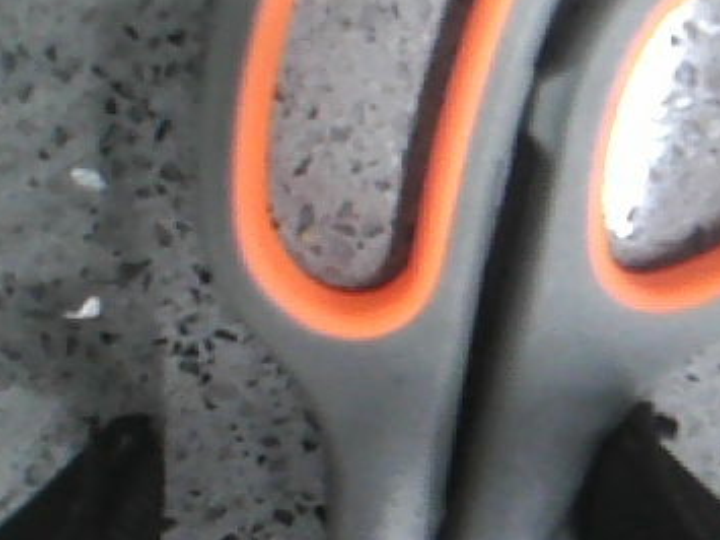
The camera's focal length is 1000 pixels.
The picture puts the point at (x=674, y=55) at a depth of 11.5 cm.
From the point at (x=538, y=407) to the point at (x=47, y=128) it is 6.5 cm.
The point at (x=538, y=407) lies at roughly 11.6 cm from the camera.
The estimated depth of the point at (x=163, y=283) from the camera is 12.2 cm.
